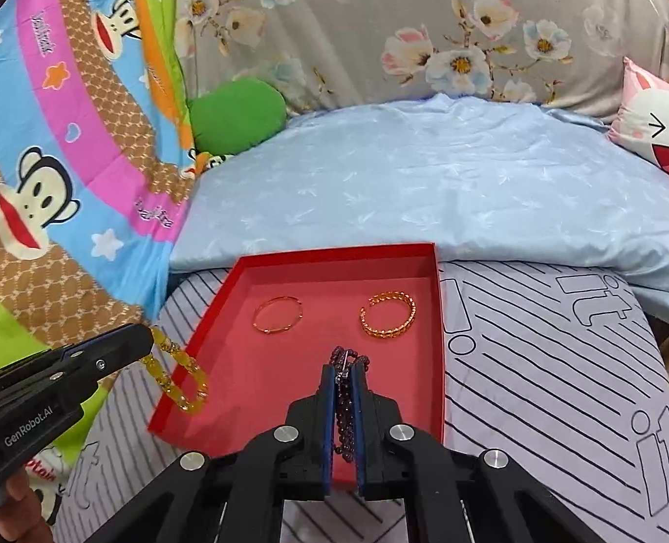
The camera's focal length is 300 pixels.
Q: So how far away from us is the point at x=318, y=461 in this picture?
A: 0.067 m
Q: How far from the point at x=409, y=289 is the red tray at pixel x=420, y=363?
A: 0.096 m
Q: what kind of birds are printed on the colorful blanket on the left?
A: they aren't birds, the blanket has cartoon monkey faces on it.
Q: Please determine how far apart the point at x=496, y=415 and the point at x=218, y=231 are.
A: 0.459 m
Q: From the camera, how far is the red tray at pixel x=420, y=363?
A: 0.256 m
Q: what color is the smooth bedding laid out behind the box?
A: it's light blue.
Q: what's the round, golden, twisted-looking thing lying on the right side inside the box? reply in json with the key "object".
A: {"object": "bracelet"}
